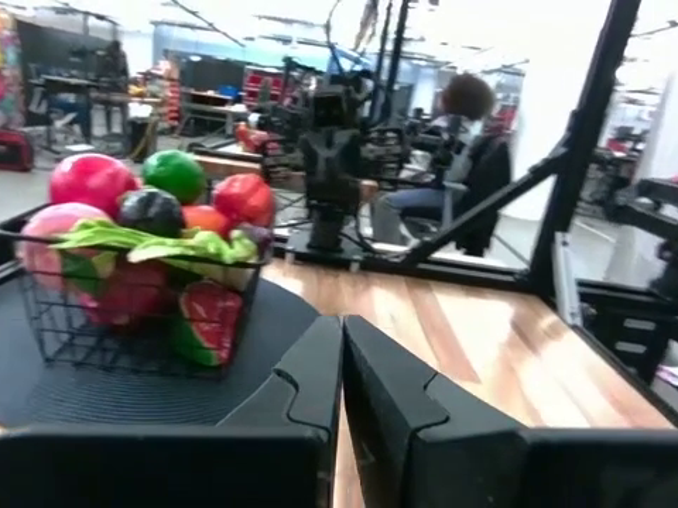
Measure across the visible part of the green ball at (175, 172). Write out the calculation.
True span ≈ 7.1 cm
Opposite edges: (147, 158), (205, 188)
Apparent span = √((205 − 147)² + (188 − 158)²) = 65 px
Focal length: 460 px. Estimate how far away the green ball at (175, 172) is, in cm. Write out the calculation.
Depth = focal length × true span ÷ apparent span = 460 × 7.1 ÷ 65 = 50.2 cm
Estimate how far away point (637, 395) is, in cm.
48.5
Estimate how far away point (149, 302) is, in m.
0.42
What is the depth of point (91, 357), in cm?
41.9
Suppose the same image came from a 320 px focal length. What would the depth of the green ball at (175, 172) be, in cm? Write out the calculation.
Depth = focal length × true span ÷ apparent span = 320 × 7.1 ÷ 65 = 35.0 cm
